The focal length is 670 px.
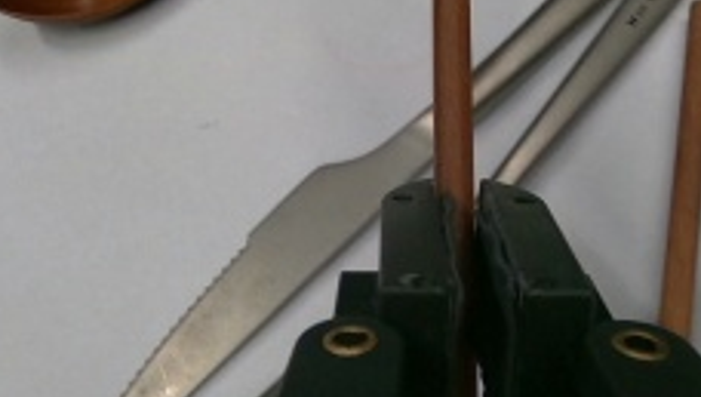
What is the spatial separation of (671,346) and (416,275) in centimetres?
2.8

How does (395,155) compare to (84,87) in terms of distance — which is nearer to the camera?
(395,155)

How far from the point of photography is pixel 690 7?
17.6 cm

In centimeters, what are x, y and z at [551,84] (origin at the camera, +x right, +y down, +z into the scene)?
(5.3, -3.0, 17.2)

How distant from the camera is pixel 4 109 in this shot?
0.20m

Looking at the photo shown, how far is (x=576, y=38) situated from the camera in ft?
0.58

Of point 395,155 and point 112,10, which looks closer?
point 395,155

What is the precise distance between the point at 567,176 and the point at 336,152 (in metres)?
0.06

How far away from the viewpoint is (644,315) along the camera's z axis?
14.3 cm

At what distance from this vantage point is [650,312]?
14.3cm

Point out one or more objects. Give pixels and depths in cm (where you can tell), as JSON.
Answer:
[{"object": "brown wooden chopstick", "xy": [447, 1]}, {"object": "steel knife", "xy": [355, 198], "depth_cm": 16.6}]

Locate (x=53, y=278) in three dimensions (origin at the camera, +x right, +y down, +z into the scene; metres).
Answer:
(-0.074, 0.020, 0.173)

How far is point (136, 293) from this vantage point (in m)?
0.17

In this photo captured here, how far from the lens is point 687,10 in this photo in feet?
0.58

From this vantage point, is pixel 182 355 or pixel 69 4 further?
pixel 69 4

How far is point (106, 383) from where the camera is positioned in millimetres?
158

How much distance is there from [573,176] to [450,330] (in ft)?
0.33

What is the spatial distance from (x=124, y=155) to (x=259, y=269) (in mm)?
55
